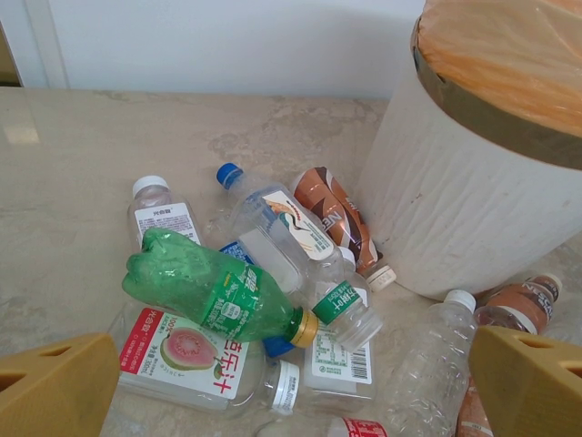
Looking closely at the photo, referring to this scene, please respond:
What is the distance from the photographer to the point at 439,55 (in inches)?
11.10

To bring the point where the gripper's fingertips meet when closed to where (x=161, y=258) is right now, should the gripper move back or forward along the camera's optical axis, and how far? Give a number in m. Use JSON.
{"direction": "forward", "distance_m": 0.174}

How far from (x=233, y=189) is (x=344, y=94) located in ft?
1.363

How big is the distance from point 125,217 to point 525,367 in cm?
40.8

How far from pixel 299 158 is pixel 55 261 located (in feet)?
1.134

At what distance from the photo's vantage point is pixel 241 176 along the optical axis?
425mm

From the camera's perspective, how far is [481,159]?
28.2cm

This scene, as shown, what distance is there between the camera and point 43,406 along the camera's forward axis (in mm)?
70

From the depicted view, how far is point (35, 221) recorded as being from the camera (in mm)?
374

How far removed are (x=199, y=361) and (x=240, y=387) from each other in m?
0.037

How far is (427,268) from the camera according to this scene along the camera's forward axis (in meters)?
0.384

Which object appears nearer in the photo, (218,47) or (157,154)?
(157,154)

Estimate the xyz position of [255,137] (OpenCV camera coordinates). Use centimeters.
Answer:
(-4.9, -12.5, 56.0)

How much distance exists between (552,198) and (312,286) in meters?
0.203

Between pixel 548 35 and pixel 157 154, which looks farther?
pixel 157 154

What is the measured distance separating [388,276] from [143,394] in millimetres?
265

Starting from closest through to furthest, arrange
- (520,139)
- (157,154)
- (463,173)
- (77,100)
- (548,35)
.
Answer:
(548,35)
(520,139)
(463,173)
(157,154)
(77,100)

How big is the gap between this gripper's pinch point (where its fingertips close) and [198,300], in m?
0.186

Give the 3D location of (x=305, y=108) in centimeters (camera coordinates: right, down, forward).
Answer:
(3.2, -19.6, 64.9)

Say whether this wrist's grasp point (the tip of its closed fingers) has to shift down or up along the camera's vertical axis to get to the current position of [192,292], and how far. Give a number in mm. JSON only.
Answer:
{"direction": "down", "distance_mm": 23}

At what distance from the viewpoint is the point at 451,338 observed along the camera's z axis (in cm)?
33.0

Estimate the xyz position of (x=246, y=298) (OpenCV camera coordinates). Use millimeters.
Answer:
(-31, 62, 269)

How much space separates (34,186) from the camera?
15.93 inches

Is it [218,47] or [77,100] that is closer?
[77,100]

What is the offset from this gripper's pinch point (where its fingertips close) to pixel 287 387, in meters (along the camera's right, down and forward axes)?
(0.000, 0.101, 0.186)

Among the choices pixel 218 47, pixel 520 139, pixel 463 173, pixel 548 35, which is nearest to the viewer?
pixel 548 35

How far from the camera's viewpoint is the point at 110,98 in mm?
545
